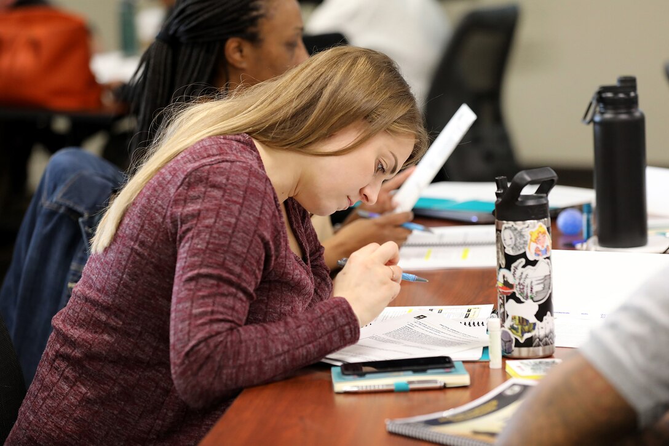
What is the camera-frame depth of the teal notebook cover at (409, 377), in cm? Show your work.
Edges: (331, 381), (468, 374)
Physical size across the line of sight ≈ 18.3 cm
Apparent size = √((468 - 331)² + (381 - 374)²) = 137 px
Focal length ≈ 2190 px
Depth = focal length · physical size / apparent size = 2190 · 18.3 / 137 = 292.5 cm
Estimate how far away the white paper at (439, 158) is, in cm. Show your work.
Edges: (470, 108), (395, 212)
Physical size across the line of sight ≈ 22.0 cm
Apparent size = √((470 - 395)² + (212 - 108)²) = 128 px
Depth = focal length · physical size / apparent size = 2190 · 22.0 / 128 = 376.4 cm
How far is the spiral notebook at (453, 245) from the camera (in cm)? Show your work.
Edges: (400, 252), (496, 247)
Physical size across the line of sight ≈ 16.6 cm
Apparent size = √((496 - 400)² + (252 - 247)²) = 96 px
Depth = focal length · physical size / apparent size = 2190 · 16.6 / 96 = 378.7 cm
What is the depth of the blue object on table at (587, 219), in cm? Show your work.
Edges: (586, 203), (586, 240)
Physical size across the line of sight ≈ 6.4 cm
Apparent size = 240 - 203 = 37 px
Depth = focal length · physical size / apparent size = 2190 · 6.4 / 37 = 378.8 cm
